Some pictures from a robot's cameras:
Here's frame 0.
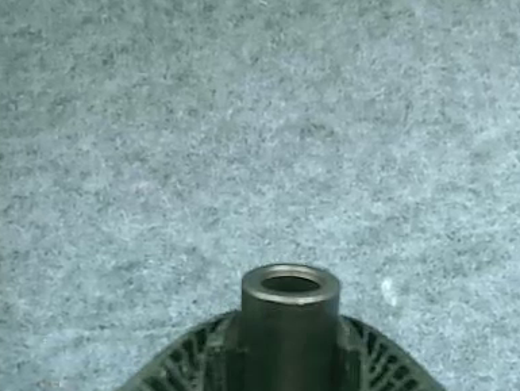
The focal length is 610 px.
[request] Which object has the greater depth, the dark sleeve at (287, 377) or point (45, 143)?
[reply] Point (45, 143) is further.
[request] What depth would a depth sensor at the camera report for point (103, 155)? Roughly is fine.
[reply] Close to 0.23 meters.
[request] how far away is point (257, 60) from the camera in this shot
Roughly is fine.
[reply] I'd say 0.23 meters.
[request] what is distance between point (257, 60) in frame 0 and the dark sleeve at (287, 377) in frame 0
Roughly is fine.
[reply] I get 0.15 meters.
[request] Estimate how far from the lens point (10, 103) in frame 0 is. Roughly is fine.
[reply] It's 0.25 meters away.
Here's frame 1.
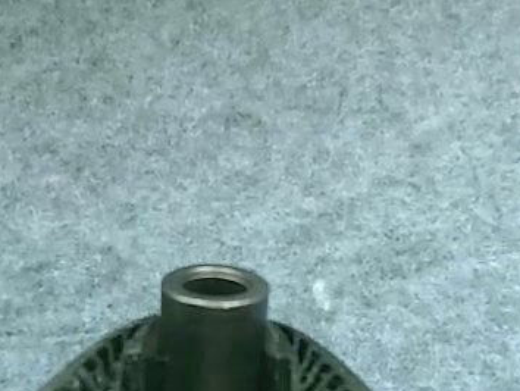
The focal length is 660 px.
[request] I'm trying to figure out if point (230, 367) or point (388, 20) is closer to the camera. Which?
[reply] Point (230, 367) is the nearer one.
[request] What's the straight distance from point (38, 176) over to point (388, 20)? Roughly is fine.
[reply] They're about 0.13 meters apart.
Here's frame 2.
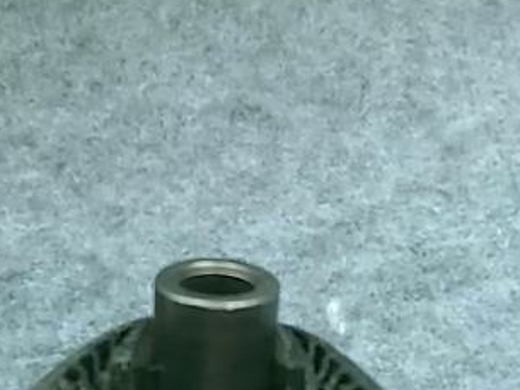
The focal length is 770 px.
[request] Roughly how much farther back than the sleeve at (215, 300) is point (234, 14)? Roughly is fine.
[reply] That's about 0.12 meters.
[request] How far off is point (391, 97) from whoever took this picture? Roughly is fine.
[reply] Point (391, 97) sits about 0.22 meters away.
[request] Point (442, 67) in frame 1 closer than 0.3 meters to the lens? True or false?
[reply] True.
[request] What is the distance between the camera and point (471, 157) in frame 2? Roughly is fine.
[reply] Around 0.21 meters.
